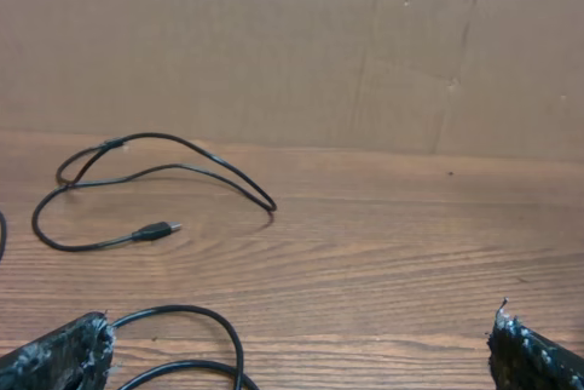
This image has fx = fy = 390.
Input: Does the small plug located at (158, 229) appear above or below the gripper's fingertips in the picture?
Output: above
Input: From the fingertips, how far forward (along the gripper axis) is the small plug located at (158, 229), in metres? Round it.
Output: 0.26 m
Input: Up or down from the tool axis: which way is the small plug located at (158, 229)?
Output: down
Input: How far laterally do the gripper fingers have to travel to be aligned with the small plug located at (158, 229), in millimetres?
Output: 145 mm to the left
